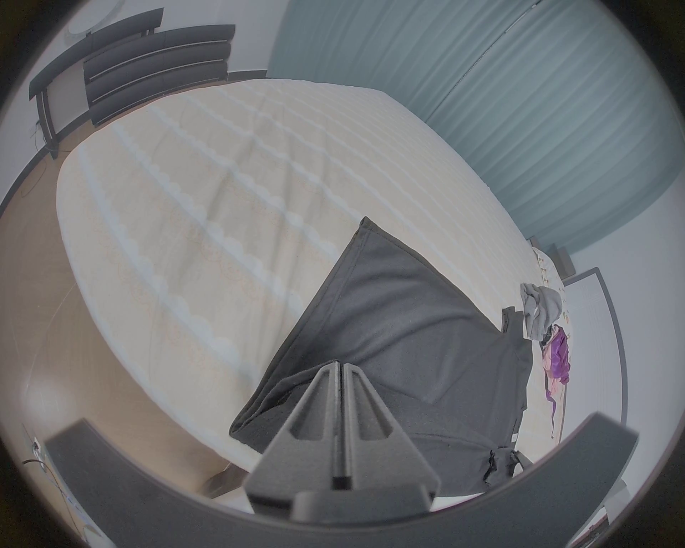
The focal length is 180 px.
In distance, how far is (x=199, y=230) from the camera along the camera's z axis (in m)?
0.161

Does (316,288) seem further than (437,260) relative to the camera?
No

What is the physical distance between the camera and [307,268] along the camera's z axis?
0.200 m

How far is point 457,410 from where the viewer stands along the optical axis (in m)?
0.204

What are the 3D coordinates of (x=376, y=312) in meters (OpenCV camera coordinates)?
(0.040, 0.044, 0.210)

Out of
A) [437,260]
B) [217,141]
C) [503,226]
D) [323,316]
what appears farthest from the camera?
[503,226]

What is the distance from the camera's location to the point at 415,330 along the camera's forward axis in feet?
0.735

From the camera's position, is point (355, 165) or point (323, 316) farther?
point (355, 165)

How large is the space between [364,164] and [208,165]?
0.882 feet

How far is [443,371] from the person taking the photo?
219 mm

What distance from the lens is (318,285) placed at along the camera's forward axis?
0.653 feet

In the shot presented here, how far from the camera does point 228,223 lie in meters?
0.178

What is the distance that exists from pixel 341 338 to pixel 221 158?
27.8 cm

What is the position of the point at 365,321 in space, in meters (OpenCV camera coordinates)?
(0.026, 0.052, 0.199)

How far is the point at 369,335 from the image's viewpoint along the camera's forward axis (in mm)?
194

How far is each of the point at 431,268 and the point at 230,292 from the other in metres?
0.274

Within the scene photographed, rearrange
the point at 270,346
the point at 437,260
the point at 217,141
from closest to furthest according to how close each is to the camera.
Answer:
the point at 270,346 → the point at 217,141 → the point at 437,260

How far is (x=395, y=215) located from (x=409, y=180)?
0.153 metres

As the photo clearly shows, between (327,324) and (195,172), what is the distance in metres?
0.246

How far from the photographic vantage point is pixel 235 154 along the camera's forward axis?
21.4 centimetres

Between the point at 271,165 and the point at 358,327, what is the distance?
246 millimetres

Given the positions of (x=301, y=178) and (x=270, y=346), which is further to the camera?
(x=301, y=178)

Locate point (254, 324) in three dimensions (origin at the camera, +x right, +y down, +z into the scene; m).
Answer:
(-0.079, 0.046, 0.157)
